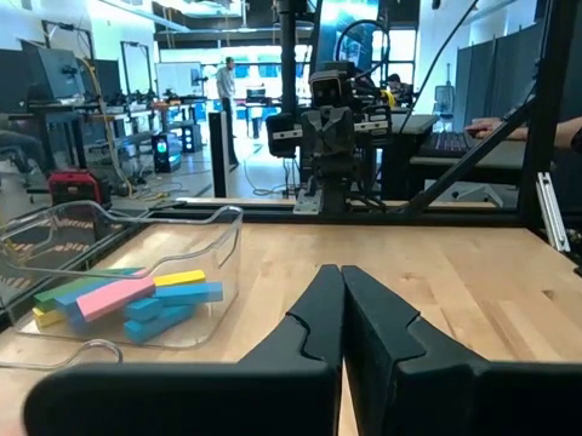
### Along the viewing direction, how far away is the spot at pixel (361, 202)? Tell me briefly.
That's 0.81 m.

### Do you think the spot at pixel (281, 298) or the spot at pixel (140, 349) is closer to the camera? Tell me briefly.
The spot at pixel (140, 349) is the nearer one.

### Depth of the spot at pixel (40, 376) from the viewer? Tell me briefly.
Somewhere near 0.37 m.

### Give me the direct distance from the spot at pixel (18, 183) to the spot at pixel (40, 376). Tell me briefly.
5.30 m

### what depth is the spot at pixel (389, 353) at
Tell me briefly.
Somewhere near 0.06 m.

